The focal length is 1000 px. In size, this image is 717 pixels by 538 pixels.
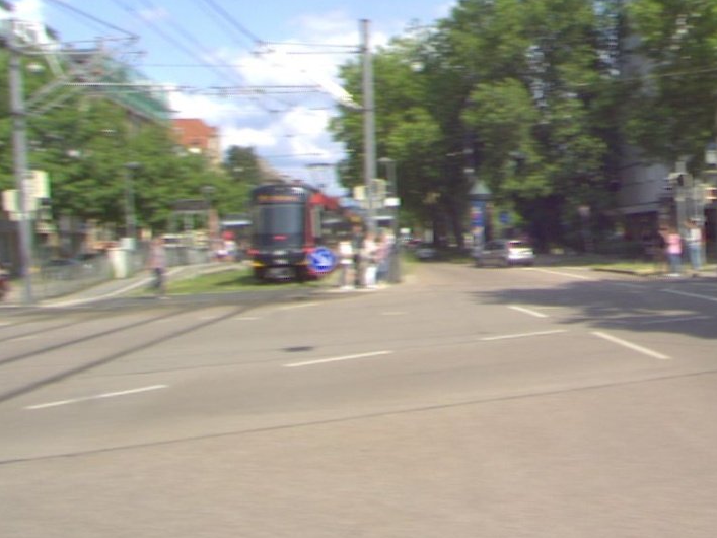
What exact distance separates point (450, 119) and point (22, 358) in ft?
204

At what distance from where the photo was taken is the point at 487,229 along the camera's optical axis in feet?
217

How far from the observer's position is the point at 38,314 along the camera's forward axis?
2558cm

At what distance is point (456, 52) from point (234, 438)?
230ft

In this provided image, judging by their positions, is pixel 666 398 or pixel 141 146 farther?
pixel 141 146

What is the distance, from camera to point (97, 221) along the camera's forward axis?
84.4 m

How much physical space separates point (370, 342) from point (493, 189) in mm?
55904

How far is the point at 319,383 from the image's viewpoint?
34.9 ft

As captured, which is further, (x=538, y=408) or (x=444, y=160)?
(x=444, y=160)

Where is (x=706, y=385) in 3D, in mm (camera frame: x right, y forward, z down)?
(3358, 9267, 1099)

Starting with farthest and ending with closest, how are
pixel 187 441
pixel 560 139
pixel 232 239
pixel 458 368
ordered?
pixel 560 139, pixel 232 239, pixel 458 368, pixel 187 441

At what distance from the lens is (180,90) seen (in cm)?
3075

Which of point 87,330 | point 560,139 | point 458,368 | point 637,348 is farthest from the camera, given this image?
point 560,139

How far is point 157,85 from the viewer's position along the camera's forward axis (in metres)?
30.7

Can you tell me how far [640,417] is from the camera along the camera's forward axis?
7.86m

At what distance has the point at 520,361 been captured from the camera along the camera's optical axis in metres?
11.5

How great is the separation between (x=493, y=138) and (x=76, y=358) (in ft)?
188

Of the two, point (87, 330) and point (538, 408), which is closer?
point (538, 408)

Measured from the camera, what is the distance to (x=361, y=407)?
362 inches

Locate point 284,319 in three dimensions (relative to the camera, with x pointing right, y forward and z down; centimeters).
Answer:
(-131, 1984, 92)

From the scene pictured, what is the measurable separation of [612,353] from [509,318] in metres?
5.46

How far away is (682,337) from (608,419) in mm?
5925

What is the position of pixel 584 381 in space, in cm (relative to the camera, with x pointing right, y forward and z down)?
(228, 990, 110)
